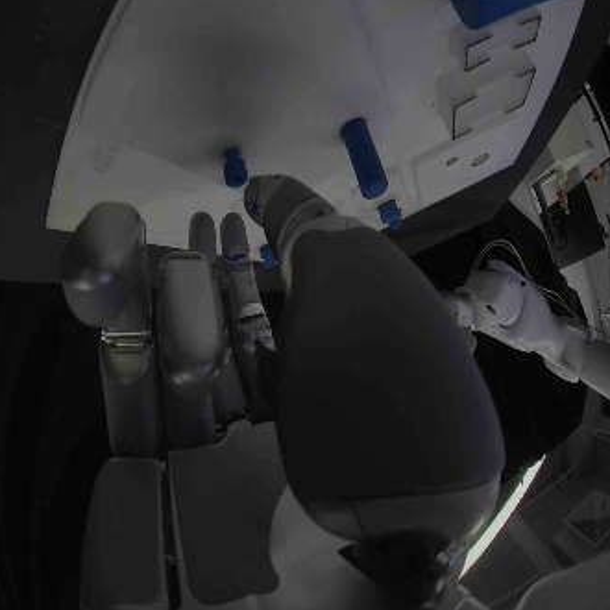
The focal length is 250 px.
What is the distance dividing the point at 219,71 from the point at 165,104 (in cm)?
2.5

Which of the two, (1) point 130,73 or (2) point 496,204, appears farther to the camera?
(2) point 496,204

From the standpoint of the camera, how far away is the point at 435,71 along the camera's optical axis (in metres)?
0.112

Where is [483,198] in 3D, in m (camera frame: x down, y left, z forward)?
(-0.161, -0.360, 0.406)

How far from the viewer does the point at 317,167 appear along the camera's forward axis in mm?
157

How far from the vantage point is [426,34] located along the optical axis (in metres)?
0.088

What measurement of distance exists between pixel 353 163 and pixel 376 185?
0.055ft

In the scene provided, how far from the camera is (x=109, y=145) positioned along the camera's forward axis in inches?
3.71

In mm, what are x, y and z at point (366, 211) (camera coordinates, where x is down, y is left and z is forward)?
(-88, -74, 282)

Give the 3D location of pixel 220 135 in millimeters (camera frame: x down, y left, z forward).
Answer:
(-66, 41, 106)

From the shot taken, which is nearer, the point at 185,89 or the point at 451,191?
the point at 185,89

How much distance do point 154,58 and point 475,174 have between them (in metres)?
0.356

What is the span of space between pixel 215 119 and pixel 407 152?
17.0 centimetres

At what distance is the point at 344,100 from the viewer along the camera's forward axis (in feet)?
0.357

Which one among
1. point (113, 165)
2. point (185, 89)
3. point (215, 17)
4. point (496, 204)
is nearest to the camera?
point (215, 17)

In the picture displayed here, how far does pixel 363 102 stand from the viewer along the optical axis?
11.3cm

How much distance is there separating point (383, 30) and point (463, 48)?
1.85 inches

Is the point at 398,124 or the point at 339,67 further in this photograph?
the point at 398,124

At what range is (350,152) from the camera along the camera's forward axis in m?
0.128

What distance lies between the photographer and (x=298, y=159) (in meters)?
0.144

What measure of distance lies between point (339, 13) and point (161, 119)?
0.265ft

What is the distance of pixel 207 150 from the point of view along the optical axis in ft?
0.368

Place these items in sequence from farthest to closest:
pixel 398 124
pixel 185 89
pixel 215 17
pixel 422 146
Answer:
pixel 422 146, pixel 398 124, pixel 185 89, pixel 215 17
